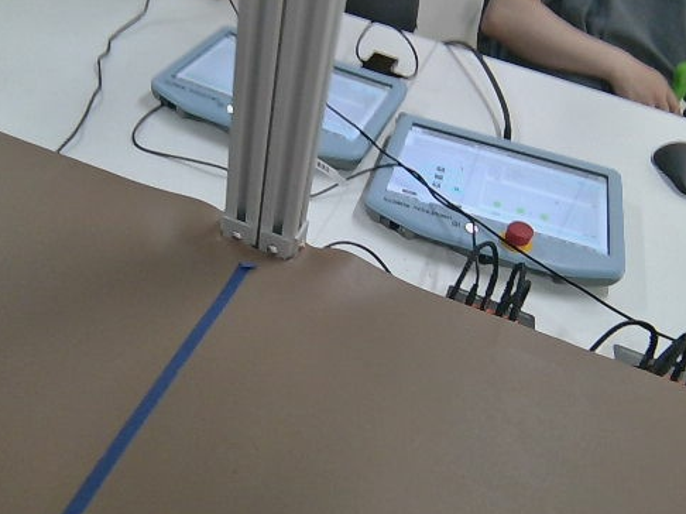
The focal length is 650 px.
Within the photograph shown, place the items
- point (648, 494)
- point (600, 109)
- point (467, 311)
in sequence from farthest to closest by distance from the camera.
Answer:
point (600, 109), point (467, 311), point (648, 494)

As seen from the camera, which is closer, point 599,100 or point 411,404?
point 411,404

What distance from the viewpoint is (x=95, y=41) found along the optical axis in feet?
2.847

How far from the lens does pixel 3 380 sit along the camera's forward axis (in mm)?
419

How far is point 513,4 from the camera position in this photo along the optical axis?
1094mm

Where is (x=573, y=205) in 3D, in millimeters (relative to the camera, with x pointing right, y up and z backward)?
(255, 57, -728)

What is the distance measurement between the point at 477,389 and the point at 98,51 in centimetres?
67.5

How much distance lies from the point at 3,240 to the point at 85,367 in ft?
0.452

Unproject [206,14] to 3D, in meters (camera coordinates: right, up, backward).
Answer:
(-0.195, 0.346, -0.942)

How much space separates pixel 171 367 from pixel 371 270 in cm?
17.6

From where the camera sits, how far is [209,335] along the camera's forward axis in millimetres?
463

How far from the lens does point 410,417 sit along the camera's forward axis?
440mm

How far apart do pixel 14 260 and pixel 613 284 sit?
1.864 ft

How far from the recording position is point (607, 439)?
17.69 inches

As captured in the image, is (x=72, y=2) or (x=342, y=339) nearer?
(x=342, y=339)

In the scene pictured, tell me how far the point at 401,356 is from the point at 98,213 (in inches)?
10.61

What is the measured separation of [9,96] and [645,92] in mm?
891

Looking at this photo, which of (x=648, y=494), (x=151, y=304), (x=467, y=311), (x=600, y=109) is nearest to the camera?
(x=648, y=494)

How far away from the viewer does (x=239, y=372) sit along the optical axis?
17.57 inches

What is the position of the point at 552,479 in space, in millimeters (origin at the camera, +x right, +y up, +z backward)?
(137, -145, -424)

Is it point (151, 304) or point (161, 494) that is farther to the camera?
point (151, 304)

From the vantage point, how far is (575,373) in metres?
0.483

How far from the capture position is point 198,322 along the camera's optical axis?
470mm
